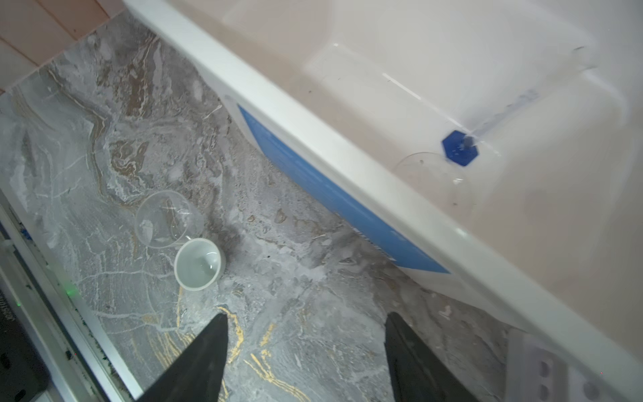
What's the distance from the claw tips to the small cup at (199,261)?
18.9 centimeters.
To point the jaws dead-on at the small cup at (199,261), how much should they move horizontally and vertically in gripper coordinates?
Left by 11.3 centimeters / down by 8.2 centimeters.
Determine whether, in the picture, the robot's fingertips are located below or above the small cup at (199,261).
Below.
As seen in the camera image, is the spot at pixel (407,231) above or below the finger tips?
Above.
